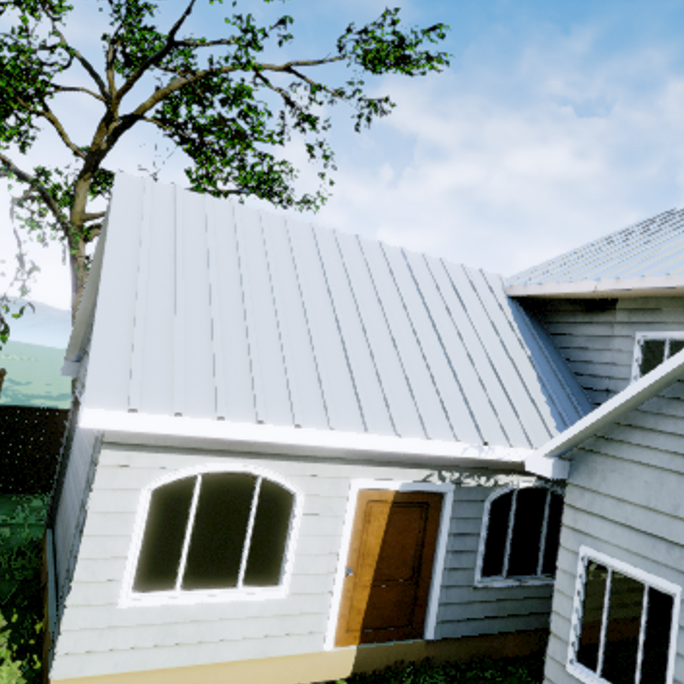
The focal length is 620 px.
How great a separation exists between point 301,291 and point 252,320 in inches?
48.6

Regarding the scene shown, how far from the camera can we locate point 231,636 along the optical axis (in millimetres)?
8141

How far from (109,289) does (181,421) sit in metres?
2.15

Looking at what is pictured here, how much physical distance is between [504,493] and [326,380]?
3639 mm

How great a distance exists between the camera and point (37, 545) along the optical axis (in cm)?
1216

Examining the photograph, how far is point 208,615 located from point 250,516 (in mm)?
1194

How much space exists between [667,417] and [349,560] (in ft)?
15.3

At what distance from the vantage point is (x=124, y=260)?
876cm

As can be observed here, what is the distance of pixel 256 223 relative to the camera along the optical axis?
35.3ft

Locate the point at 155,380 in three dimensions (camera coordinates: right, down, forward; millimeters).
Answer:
(-2078, 414, 7519)

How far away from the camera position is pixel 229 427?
7520 millimetres

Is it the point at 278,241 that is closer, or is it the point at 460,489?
the point at 460,489

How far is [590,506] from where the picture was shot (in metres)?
7.13

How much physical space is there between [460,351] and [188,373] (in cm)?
473

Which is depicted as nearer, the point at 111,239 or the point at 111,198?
the point at 111,239

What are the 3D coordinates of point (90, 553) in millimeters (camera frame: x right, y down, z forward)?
(-2700, 2284, 7456)

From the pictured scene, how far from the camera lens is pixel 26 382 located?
1779 inches

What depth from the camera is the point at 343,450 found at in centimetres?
866

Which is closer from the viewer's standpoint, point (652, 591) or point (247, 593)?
point (652, 591)

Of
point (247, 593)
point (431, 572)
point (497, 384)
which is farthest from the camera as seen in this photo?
point (497, 384)

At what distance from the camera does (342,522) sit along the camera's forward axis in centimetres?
869

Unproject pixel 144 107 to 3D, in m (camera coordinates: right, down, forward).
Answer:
(-6.66, -8.10, 21.76)

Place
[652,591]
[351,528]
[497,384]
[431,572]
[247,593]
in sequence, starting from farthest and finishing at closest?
[497,384] → [431,572] → [351,528] → [247,593] → [652,591]
